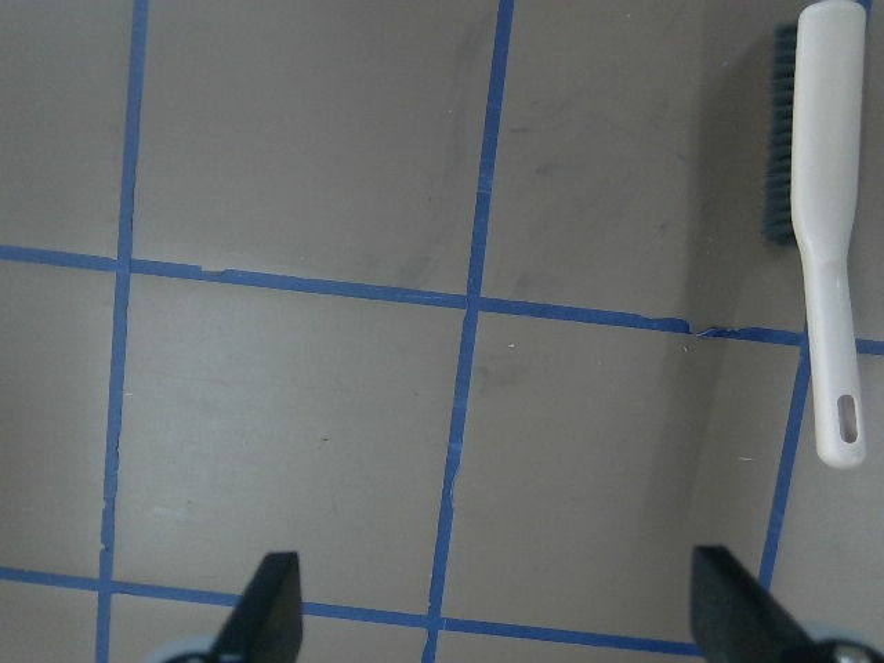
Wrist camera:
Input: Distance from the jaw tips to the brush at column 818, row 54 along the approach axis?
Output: For the fingertips to be even with the brush at column 818, row 54, the arm must advance 23.6 cm.
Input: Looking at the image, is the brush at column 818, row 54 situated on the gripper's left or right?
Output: With the gripper as reference, the brush at column 818, row 54 sits to the right.
